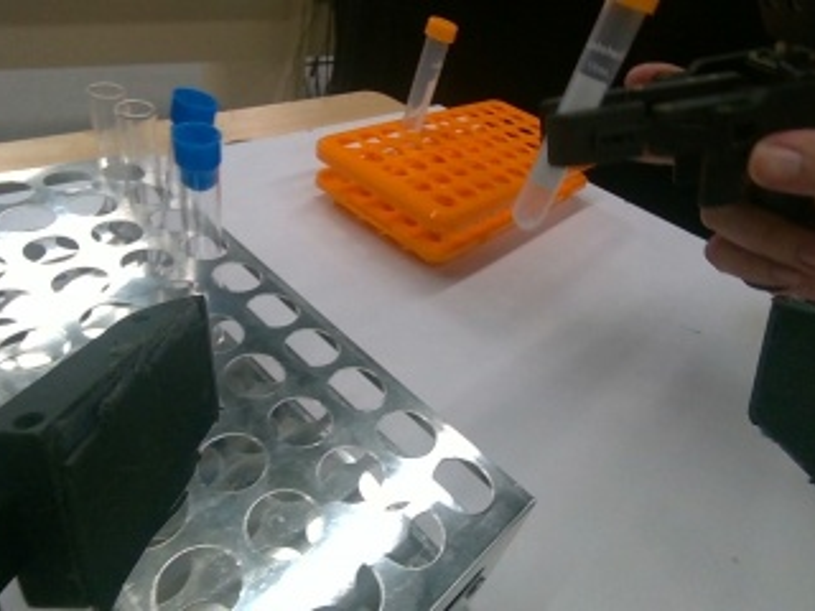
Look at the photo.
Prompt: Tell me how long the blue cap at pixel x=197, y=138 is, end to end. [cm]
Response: Approx. 2.2 cm

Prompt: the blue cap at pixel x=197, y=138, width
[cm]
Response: Approx. 1.4 cm

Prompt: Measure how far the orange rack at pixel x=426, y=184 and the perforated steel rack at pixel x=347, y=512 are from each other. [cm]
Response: Approx. 26.4 cm

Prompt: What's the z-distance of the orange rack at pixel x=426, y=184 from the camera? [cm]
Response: Approx. 37.3 cm

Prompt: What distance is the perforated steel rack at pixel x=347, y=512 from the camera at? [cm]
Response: Approx. 14.9 cm

